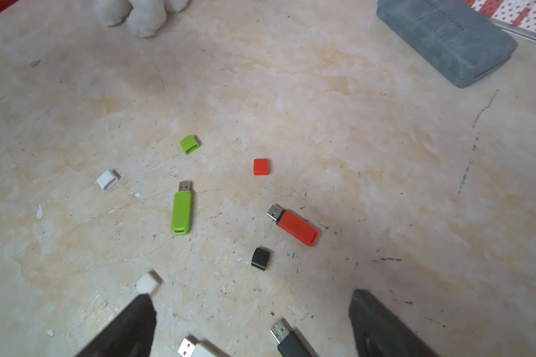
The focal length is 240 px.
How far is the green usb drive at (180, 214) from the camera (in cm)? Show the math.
Physical size ≈ 5.6 cm
Edges: (179, 234), (184, 181)
Size in pixels = √((184 - 179)² + (234 - 181)²) = 53 px
Distance = focal length × physical size / size in pixels = 240 × 5.6 / 53 = 25.4 cm
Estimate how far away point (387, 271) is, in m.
0.225
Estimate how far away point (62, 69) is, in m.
0.380
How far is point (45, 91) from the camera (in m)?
0.366
